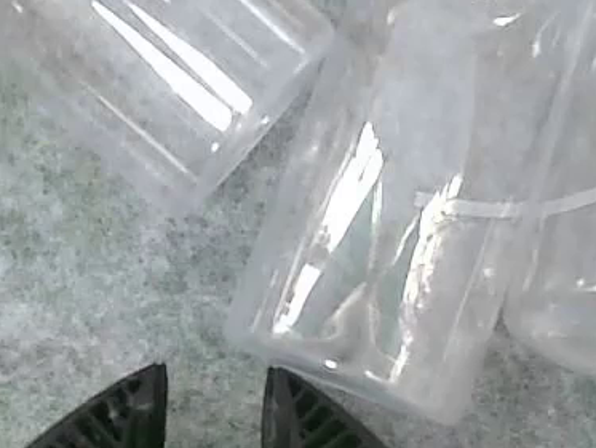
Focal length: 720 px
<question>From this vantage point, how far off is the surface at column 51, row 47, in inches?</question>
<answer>5.5</answer>
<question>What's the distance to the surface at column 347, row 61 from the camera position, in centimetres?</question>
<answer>15.2</answer>
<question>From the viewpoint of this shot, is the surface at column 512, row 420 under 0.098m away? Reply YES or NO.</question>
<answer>NO</answer>
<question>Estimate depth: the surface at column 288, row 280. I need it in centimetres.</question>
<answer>14.3</answer>
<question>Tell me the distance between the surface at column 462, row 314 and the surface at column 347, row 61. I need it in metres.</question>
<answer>0.057</answer>
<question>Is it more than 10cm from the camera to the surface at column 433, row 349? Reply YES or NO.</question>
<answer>YES</answer>
